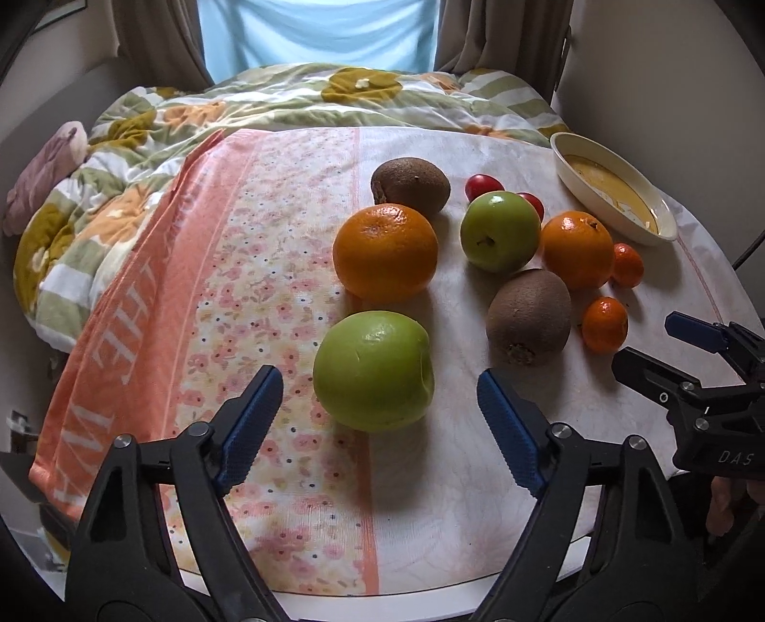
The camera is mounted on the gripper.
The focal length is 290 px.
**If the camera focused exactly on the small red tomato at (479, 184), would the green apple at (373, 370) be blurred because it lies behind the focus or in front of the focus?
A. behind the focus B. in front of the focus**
B

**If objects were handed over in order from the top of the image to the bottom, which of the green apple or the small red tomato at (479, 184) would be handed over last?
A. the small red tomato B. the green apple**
B

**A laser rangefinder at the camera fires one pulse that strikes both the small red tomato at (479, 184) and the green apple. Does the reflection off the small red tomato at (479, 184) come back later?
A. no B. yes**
B

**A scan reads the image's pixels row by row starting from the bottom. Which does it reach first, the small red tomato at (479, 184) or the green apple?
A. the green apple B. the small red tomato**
A

